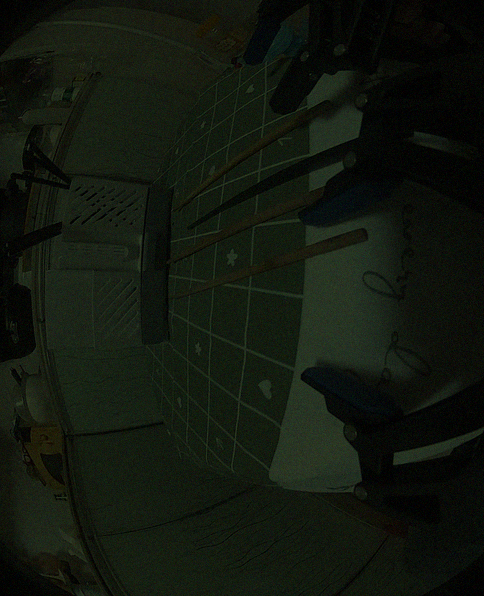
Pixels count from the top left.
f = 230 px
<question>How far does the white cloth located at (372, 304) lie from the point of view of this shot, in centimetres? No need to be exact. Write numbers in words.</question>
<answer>Ten centimetres.</answer>
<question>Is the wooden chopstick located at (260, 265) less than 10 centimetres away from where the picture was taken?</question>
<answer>No.</answer>
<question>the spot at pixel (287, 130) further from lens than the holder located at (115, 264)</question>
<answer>No.</answer>
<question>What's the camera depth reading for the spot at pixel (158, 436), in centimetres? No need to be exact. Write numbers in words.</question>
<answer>Seventy-two centimetres.</answer>
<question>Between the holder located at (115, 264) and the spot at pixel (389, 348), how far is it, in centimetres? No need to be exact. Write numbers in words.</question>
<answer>Thirty-one centimetres.</answer>
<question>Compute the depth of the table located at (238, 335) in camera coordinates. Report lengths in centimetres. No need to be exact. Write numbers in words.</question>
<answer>Nineteen centimetres.</answer>
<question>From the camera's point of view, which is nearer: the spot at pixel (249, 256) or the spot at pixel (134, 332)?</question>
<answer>The spot at pixel (249, 256).</answer>
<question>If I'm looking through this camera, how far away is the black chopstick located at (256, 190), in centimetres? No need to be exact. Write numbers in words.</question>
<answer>Seventeen centimetres.</answer>
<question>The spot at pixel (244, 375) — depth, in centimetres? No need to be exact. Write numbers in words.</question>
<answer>Eighteen centimetres.</answer>
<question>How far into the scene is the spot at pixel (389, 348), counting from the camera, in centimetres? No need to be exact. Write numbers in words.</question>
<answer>Nine centimetres.</answer>
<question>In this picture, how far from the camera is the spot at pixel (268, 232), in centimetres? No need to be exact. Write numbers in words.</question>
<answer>Sixteen centimetres.</answer>
